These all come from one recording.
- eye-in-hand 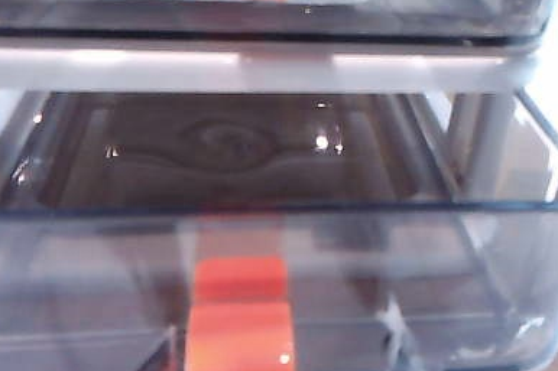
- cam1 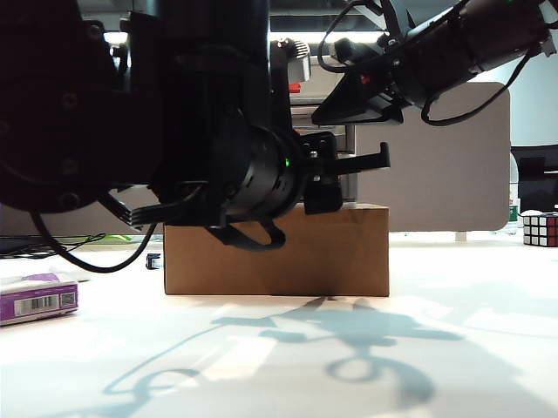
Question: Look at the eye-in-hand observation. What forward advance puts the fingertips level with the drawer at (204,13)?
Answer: 4 centimeters

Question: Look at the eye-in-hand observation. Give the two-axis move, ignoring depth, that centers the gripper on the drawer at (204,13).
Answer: left 1 centimeter, then up 4 centimeters

